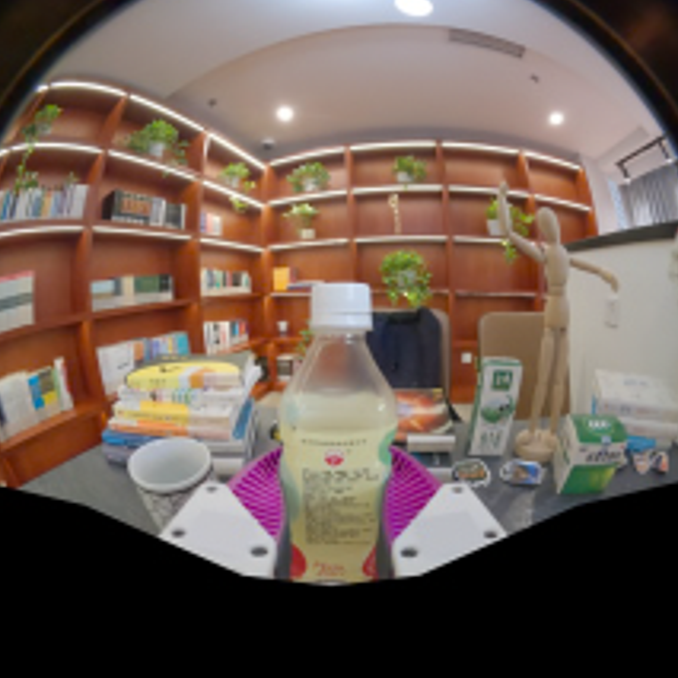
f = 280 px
Pick the nearer of the point at [428, 119] and the point at [179, 157]. point at [179, 157]
Find any cup and give the pixel. [170, 472]
